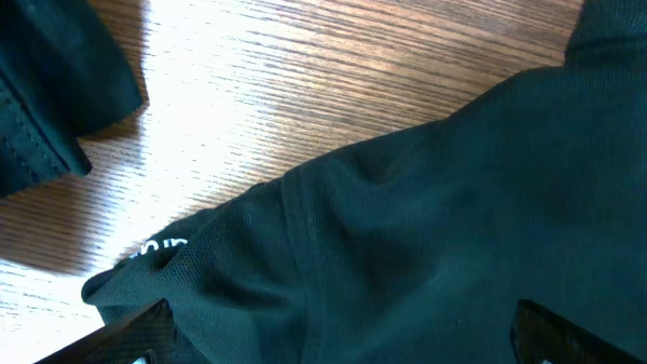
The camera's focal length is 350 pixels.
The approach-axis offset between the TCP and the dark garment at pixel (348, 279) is 3.2 centimeters.
